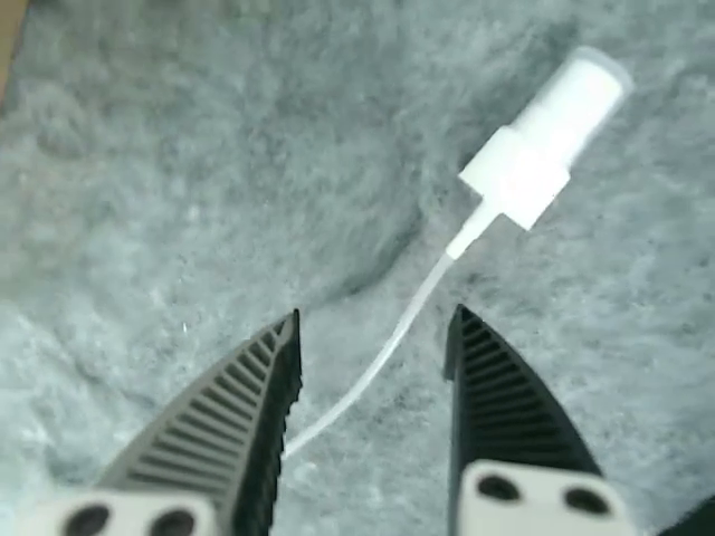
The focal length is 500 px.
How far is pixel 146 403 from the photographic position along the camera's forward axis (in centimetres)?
17.8

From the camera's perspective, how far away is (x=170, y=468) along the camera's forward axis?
84 millimetres

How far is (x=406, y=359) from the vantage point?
6.51 inches

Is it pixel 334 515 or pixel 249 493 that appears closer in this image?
pixel 249 493

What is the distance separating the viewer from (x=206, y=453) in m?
0.087

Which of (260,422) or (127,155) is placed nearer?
(260,422)

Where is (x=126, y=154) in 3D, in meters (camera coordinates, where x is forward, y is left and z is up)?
(0.136, 0.062, 0.033)

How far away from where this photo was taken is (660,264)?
14.8 cm

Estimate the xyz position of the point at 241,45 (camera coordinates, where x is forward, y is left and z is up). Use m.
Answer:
(0.123, 0.028, 0.057)

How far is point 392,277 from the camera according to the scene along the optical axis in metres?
0.152

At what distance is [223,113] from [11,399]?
13.5 cm

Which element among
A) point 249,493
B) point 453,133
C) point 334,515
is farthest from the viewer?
point 334,515

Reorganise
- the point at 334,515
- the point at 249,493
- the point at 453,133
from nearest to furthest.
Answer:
1. the point at 249,493
2. the point at 453,133
3. the point at 334,515

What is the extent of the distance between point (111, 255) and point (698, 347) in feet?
0.605

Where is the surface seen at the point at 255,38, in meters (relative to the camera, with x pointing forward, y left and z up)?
(0.123, 0.025, 0.058)

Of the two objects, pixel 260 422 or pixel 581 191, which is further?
pixel 581 191

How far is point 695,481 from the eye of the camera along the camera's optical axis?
187 mm

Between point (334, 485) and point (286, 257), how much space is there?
0.097 meters

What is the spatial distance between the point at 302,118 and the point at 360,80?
0.058 feet

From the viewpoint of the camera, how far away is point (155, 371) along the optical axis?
0.559 feet

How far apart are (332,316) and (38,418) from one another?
0.119 m

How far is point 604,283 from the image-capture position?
0.151 metres

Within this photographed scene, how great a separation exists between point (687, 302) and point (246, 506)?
0.141 meters
